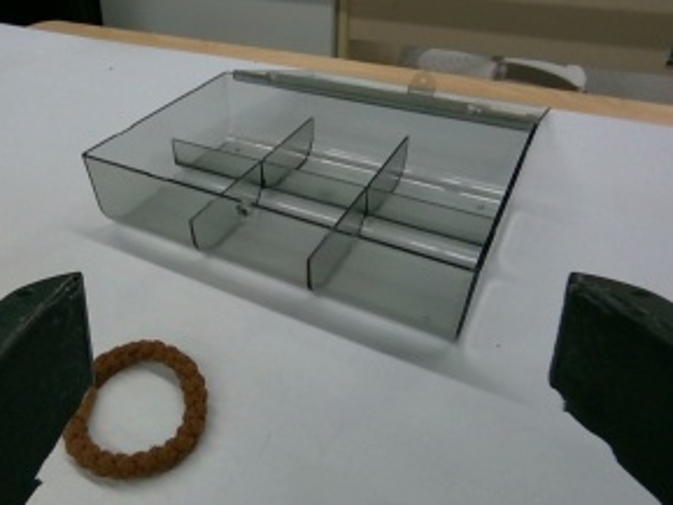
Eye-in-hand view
The point at <89, 73>: more than 860mm from the lens or not? Reply YES or NO.
Answer:
NO
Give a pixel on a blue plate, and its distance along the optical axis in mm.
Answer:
I don't see any blue plate in this image.
How far back from the lens is the point at <259, 173>? (in mm) A rough figure will do. Reply in plain English.
Answer:
From the lens, the point at <259, 173> is about 259mm away.
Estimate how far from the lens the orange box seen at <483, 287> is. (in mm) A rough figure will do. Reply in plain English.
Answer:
I can't see the orange box here.
